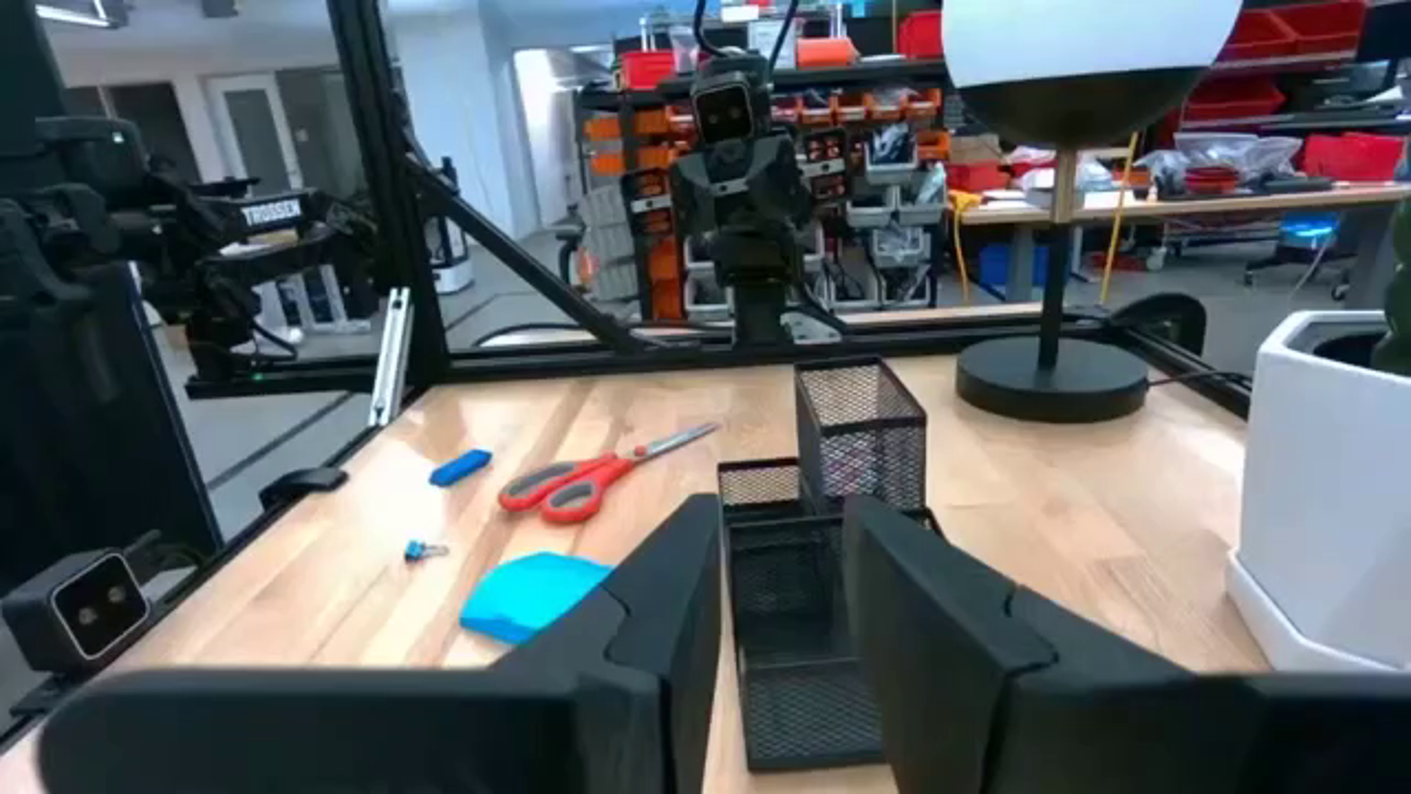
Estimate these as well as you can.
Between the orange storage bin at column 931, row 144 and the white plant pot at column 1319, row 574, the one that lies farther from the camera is the orange storage bin.
